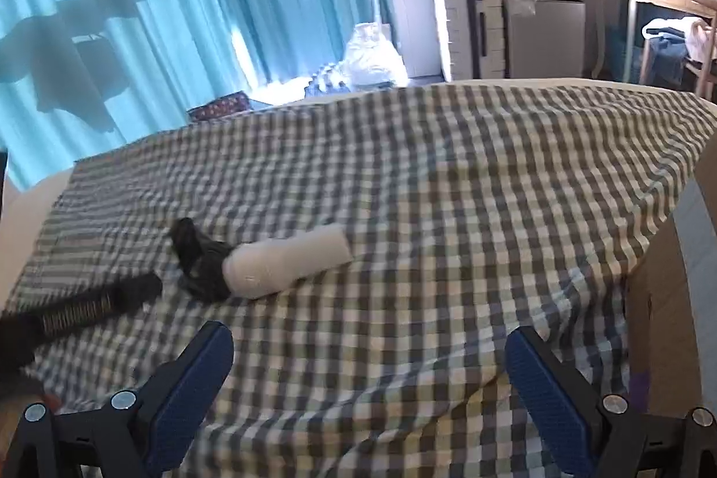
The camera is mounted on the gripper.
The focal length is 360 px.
Depth of the white tube near <265, 267> from the viewer? [centimeters]
About 26.4 centimeters
From this photo, how wide is the white tube near <265, 267>? [centimeters]
About 3.4 centimeters
